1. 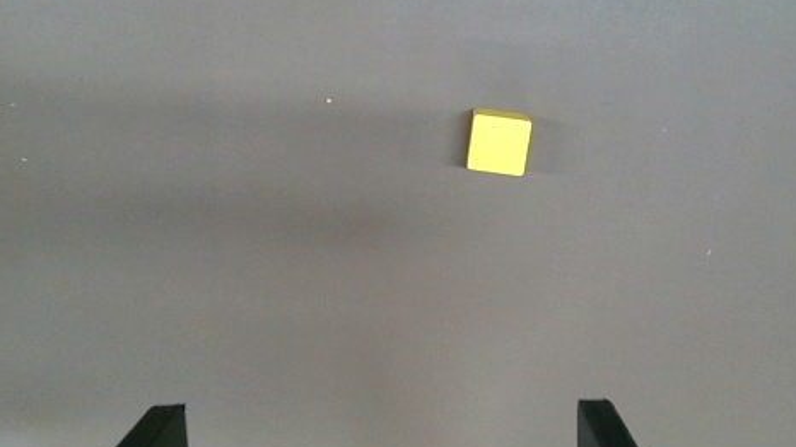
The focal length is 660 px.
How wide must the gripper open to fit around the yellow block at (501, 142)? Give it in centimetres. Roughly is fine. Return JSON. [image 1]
{"result_cm": 5}

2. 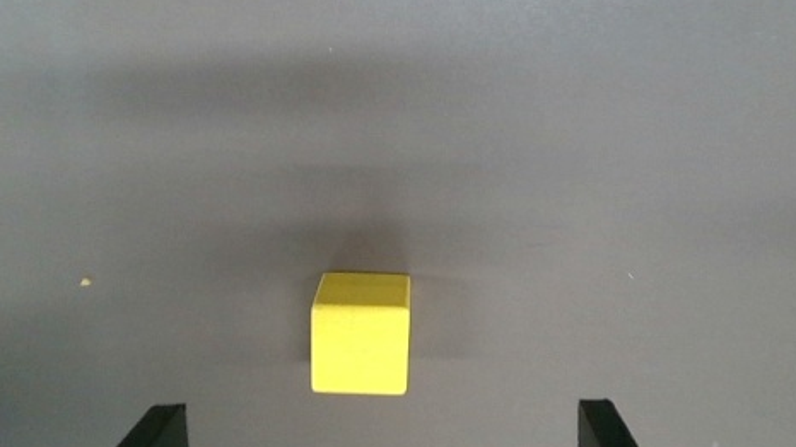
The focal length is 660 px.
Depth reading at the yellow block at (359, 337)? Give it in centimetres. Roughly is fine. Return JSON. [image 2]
{"result_cm": 33}

